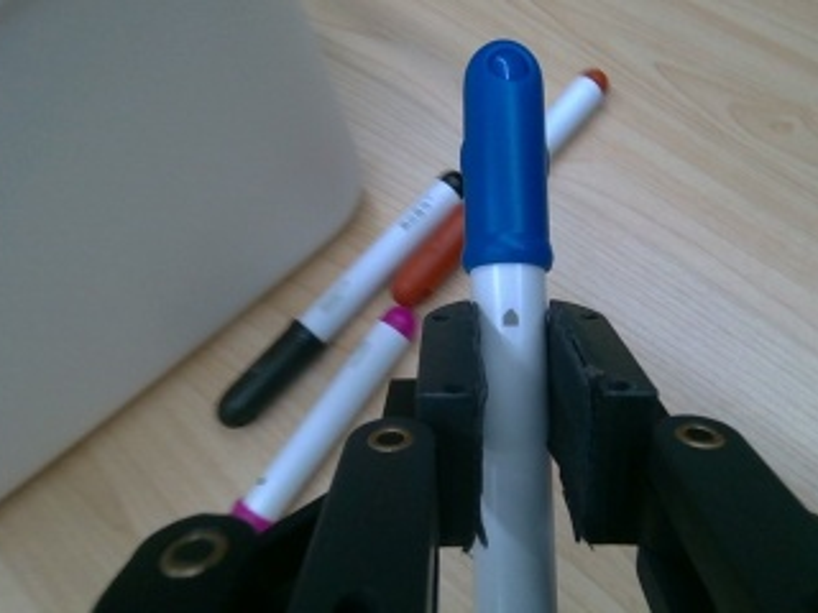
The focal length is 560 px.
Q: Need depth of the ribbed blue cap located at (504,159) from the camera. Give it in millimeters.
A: About 108 mm.
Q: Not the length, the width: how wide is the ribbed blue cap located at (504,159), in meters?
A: About 0.017 m.
